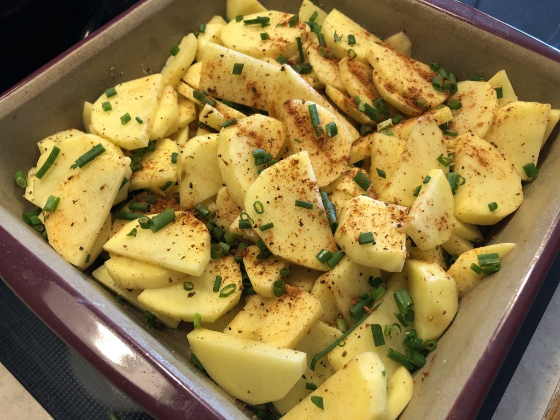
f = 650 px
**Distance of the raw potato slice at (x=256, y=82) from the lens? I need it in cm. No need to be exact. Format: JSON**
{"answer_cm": 30}

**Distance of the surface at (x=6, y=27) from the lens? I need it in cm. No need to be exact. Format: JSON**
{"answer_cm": 32}

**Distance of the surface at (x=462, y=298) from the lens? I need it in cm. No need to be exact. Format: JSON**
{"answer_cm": 27}

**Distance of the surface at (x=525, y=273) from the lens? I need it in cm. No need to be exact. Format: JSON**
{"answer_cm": 25}

